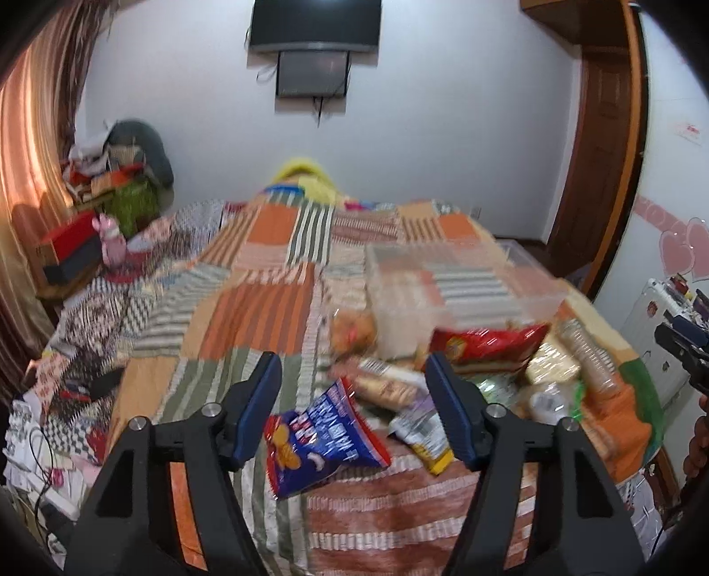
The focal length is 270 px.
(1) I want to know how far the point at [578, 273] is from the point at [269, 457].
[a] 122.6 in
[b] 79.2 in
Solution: b
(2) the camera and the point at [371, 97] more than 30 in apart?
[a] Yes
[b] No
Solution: a
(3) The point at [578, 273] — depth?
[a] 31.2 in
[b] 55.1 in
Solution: b
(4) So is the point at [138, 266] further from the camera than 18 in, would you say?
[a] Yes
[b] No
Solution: a
